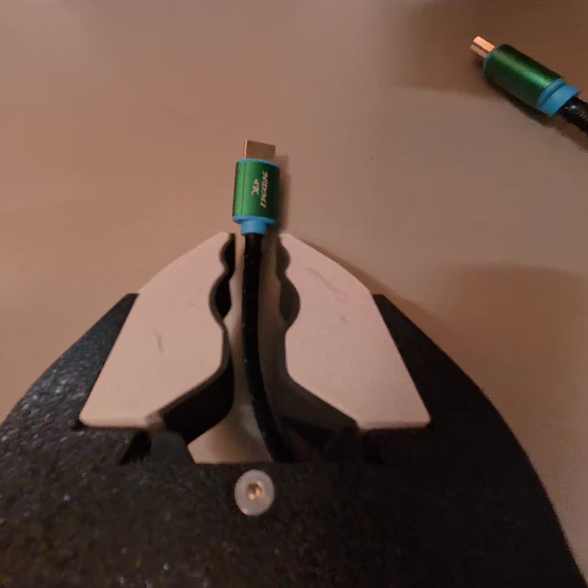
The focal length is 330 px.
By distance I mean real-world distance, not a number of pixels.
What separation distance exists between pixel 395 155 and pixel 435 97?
3.1 centimetres

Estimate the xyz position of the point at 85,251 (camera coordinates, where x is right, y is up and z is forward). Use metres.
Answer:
(-0.113, 0.023, 0.165)

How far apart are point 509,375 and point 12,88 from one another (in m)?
0.311

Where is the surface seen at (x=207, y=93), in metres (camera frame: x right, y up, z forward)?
(-0.046, 0.107, 0.163)

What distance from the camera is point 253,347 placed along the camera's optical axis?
142 mm

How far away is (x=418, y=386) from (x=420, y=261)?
78 millimetres

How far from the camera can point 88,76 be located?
17.7 cm

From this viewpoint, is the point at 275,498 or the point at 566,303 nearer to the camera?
the point at 275,498

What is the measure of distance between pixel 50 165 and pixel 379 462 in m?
0.221

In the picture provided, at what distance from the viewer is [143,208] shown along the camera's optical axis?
163 millimetres

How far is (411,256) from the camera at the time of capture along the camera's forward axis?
5.56 inches

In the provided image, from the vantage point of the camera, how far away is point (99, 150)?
17.1 centimetres

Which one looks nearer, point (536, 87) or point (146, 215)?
point (536, 87)

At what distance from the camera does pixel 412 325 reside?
0.088 metres

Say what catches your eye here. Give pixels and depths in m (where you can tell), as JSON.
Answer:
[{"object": "black braided cable", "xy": [254, 319]}, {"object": "grey bench", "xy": [77, 84], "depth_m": 0.178}]

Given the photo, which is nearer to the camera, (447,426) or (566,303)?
(447,426)

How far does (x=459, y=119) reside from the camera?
14.3cm

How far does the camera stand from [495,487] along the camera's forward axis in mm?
60
